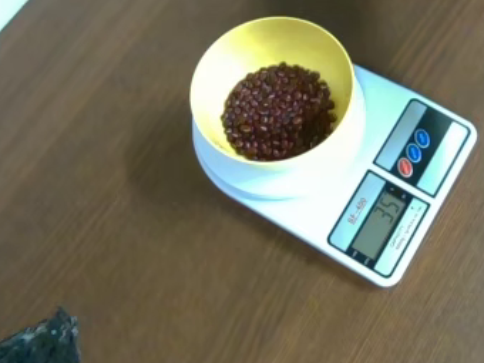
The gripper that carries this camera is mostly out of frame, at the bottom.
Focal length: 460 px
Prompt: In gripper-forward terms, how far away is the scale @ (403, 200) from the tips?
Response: About 9.8 in along the axis.

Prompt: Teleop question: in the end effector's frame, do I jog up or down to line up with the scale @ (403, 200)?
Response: You'd move down.

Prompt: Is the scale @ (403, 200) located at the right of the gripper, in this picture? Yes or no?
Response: Yes

